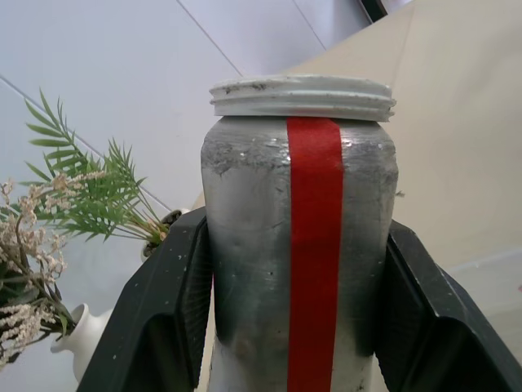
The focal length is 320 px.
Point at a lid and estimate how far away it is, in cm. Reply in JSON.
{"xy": [311, 95], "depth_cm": 6.3}
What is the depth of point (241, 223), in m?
0.067
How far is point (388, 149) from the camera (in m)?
0.067
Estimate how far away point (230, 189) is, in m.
0.066
